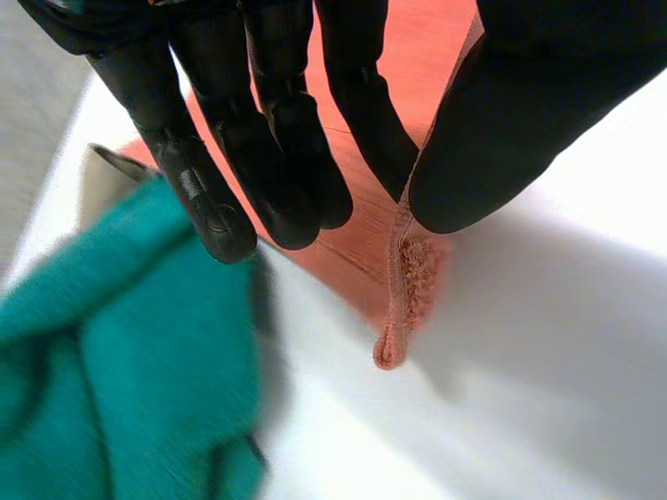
Say the depth of the point at x=646, y=315. Measure in millimeters.
150 millimetres.
Please tell me the depth of the point at x=274, y=327 as seen from the camera. Measure in millimeters.
245 millimetres.
So how far away from us is the point at x=476, y=258 in this picture (millimeters)?
187 millimetres.
what depth is the point at x=557, y=427 at
Measure in millimeters.
155 millimetres.
